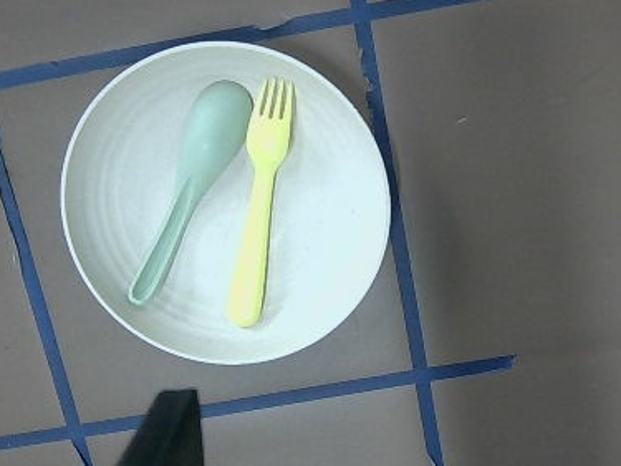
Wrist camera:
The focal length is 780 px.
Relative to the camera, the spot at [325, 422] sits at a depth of 529 millimetres.
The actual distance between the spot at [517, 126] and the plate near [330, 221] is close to 131 millimetres.
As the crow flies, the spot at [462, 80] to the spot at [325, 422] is 244 millimetres.
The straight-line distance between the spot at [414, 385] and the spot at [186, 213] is 188 millimetres.
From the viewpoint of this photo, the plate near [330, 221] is 492 millimetres away.
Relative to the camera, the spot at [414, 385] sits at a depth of 517 millimetres.
